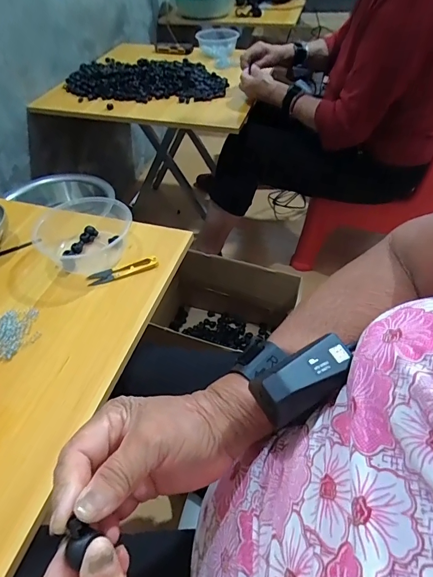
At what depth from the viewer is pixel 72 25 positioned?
1.03 metres

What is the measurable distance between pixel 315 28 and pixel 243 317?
1466 mm

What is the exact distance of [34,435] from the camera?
409mm

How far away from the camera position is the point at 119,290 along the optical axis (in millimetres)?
544

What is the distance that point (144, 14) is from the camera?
134.5cm

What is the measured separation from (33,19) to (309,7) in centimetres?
121.4

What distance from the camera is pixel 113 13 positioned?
1165 mm

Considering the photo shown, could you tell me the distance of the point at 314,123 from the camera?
0.86 m

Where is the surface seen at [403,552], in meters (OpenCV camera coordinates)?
(0.080, 0.113, 0.162)

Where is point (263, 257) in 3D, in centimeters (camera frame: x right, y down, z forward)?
(16.6, -10.8, 132.2)

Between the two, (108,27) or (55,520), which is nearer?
(55,520)

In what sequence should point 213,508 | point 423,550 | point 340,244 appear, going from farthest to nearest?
point 340,244
point 213,508
point 423,550

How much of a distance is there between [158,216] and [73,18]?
2.446 ft

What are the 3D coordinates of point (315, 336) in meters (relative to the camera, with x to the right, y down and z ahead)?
(0.075, 0.037, 0.287)

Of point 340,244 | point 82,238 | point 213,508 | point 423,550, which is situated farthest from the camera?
point 340,244

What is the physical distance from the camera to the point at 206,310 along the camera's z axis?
112.9 cm

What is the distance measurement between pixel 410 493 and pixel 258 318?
0.90 meters

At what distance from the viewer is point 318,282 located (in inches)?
47.18

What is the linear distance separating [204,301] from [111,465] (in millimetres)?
888

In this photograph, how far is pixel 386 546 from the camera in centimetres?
16.5

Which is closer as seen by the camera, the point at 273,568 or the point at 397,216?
the point at 273,568

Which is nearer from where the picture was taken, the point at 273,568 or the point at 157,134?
the point at 273,568

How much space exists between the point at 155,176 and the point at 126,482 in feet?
4.57
